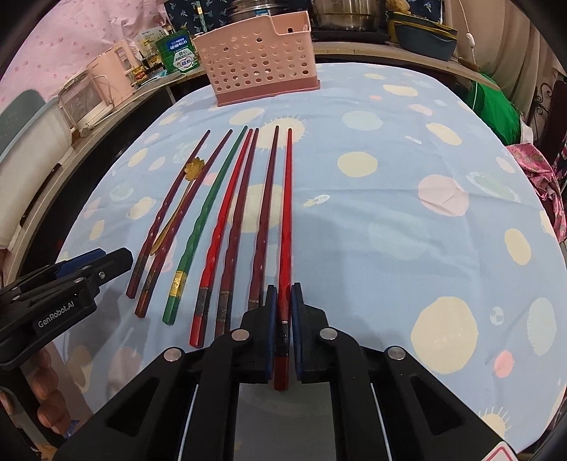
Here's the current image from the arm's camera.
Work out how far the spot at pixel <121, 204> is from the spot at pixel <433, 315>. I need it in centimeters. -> As the crow flies, the spot at pixel <121, 204> to the spot at pixel <433, 315> is 34.3 centimeters.
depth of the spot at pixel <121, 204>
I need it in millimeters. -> The estimated depth of the spot at pixel <121, 204> from the camera is 230 millimeters.
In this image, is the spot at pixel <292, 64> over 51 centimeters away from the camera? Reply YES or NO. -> NO
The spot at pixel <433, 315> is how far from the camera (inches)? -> Measured from the camera, the spot at pixel <433, 315> is 4.0 inches away.
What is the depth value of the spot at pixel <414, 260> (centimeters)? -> The spot at pixel <414, 260> appears at a camera distance of 12.2 centimeters.
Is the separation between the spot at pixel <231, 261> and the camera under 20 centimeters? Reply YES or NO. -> YES
